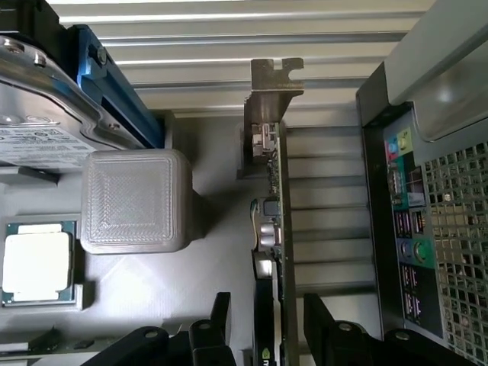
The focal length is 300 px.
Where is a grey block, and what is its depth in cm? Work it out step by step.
Position in the image: (133, 202)
Opposite edges: (81, 201), (192, 201)
Apparent size = 192 - 81 = 111 px
Physical size: about 3.0 cm
Distance from the camera = focal length * physical size / apparent size = 300 * 3.0 / 111 = 8.1 cm
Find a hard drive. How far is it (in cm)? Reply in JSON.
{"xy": [46, 115], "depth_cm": 11.3}
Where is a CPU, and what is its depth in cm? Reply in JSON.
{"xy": [38, 263], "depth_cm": 19.6}
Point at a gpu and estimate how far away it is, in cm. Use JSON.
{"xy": [277, 229], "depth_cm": 14.3}
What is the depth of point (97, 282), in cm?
21.0
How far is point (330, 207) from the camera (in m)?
0.228
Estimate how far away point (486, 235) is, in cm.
13.2
